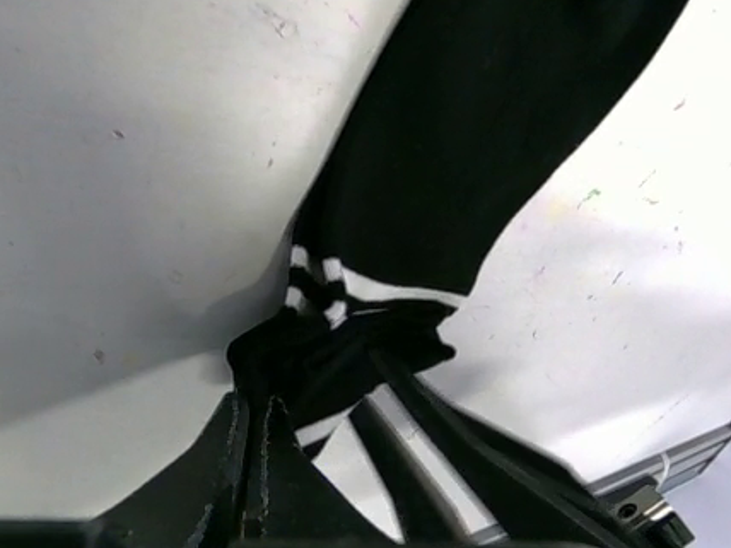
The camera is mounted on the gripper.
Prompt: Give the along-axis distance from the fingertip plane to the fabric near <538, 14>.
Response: 0.067 metres

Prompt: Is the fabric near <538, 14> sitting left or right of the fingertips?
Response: right

